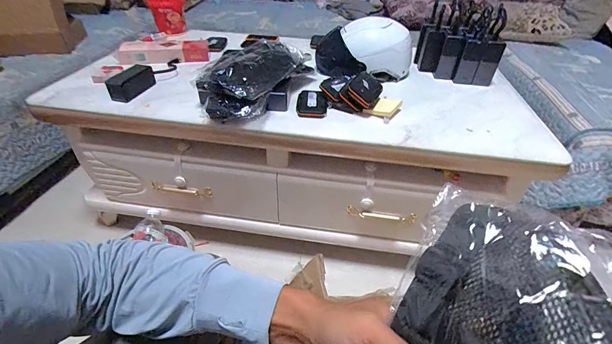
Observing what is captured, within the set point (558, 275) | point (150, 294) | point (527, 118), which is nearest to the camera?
point (558, 275)

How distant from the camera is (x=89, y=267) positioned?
0.319 m

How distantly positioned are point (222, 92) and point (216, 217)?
458 mm

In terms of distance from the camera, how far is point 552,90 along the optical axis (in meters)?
1.252

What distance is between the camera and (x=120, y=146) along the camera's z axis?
887mm

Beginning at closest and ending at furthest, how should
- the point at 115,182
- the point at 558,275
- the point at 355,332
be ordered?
1. the point at 558,275
2. the point at 355,332
3. the point at 115,182

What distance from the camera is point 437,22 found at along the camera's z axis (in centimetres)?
101.8

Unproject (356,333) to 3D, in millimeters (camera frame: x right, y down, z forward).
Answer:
(39, 126, 241)

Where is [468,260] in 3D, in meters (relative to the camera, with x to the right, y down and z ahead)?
(0.118, 0.065, 0.225)

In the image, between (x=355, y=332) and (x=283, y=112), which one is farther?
(x=283, y=112)

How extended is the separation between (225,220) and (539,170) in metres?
0.885

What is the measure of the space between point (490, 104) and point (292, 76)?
58.4cm

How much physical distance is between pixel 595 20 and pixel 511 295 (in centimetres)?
231.2

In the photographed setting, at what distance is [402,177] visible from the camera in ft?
2.697

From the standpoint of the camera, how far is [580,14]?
69.68 inches

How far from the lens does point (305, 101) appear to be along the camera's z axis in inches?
31.91

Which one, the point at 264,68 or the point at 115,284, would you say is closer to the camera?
the point at 115,284

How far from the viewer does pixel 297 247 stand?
1046 millimetres

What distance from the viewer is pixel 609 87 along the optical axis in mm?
1280

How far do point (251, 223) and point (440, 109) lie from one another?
67.3 cm

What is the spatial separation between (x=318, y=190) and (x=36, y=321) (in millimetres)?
693

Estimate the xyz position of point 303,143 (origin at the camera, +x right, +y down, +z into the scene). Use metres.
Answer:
(-0.008, -0.073, 0.780)

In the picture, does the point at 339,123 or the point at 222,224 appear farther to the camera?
the point at 222,224
